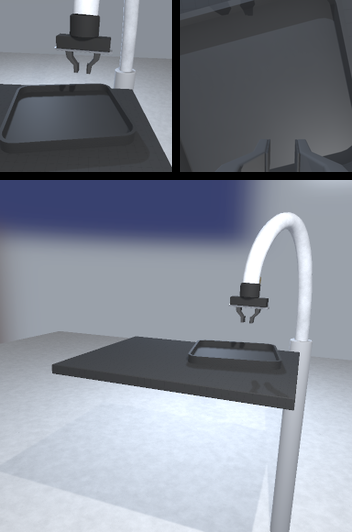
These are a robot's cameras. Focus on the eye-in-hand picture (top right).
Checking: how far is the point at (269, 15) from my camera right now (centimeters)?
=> About 23.6 centimeters from the camera.
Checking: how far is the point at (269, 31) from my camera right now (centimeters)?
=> About 23.9 centimeters from the camera.
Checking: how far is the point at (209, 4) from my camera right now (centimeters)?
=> About 24.8 centimeters from the camera.
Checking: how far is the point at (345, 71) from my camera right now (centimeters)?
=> About 22.8 centimeters from the camera.
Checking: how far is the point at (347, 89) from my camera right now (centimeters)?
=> About 23.5 centimeters from the camera.
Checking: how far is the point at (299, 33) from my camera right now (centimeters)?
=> About 23.3 centimeters from the camera.
